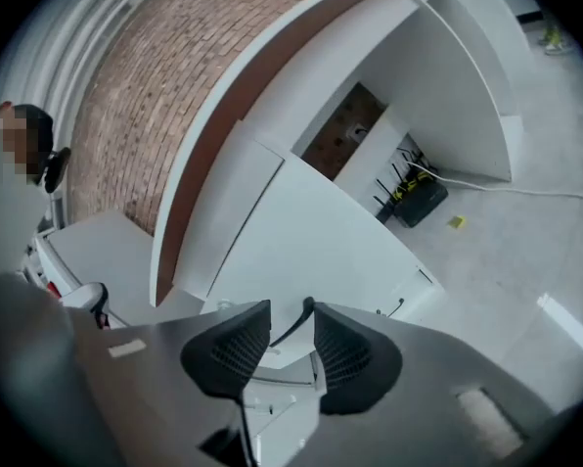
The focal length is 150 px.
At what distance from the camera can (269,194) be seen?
202mm

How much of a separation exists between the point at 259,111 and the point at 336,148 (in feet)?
2.091

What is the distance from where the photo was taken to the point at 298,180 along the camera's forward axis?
197mm

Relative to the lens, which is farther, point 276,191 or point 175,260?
point 175,260

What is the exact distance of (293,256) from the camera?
242 millimetres

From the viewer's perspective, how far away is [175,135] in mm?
540

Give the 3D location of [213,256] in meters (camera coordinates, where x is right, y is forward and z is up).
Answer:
(-0.135, 0.240, -0.039)

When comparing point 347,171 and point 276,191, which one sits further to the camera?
point 347,171

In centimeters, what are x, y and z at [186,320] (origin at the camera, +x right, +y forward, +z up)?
(-5.5, 6.2, -4.6)

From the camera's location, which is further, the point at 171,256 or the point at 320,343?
the point at 171,256

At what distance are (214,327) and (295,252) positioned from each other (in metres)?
0.181

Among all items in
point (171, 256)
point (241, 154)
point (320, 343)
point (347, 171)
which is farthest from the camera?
point (347, 171)

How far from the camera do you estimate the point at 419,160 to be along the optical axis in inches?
23.55

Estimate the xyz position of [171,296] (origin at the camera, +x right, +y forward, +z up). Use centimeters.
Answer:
(-51.4, 51.3, -27.2)

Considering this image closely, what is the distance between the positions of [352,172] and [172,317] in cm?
97.0

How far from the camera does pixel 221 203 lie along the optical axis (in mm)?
202

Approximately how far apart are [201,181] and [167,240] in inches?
3.68

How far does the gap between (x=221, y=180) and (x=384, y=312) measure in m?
0.651

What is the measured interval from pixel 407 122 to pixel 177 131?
1.114 metres

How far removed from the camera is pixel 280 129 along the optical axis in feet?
0.551

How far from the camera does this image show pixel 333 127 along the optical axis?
0.623 meters

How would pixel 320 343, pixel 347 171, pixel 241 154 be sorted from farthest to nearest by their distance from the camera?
pixel 347 171 → pixel 241 154 → pixel 320 343

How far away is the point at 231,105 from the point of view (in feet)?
0.405
